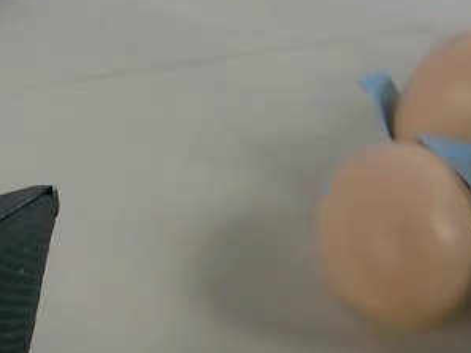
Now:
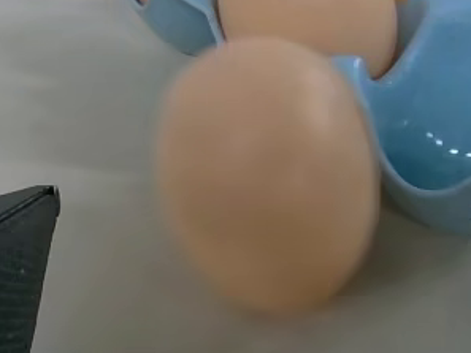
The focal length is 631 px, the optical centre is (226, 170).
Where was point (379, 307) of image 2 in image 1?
out of view
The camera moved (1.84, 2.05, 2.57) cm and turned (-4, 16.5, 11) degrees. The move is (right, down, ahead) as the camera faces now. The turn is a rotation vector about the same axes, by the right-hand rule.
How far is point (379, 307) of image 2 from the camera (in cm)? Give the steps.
Match in image 1: out of view, so can't triangulate
Depth by eye ≈ 12.2 cm
